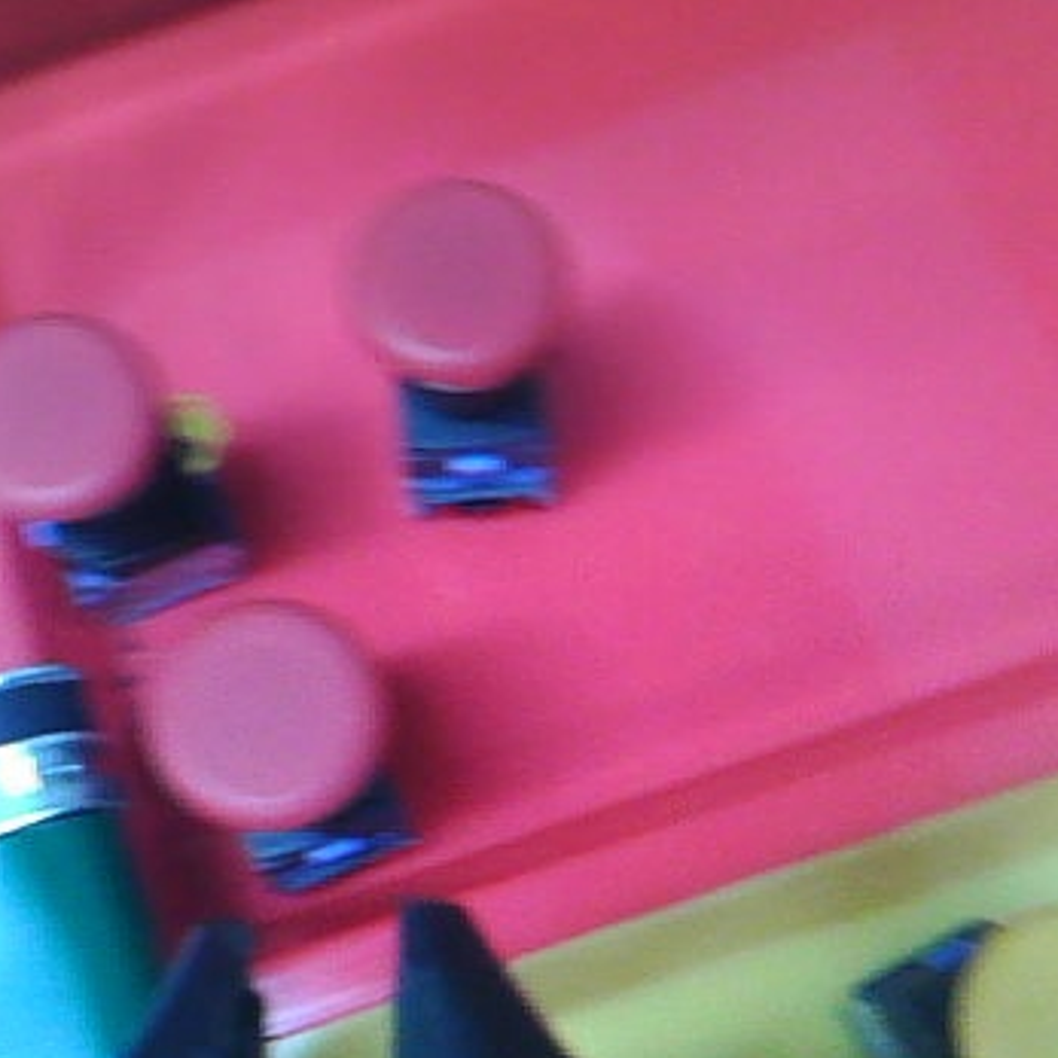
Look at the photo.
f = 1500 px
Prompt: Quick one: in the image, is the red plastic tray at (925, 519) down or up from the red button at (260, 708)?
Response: up

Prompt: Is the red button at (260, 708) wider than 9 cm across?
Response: no

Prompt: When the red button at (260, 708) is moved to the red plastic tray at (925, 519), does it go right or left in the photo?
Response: right

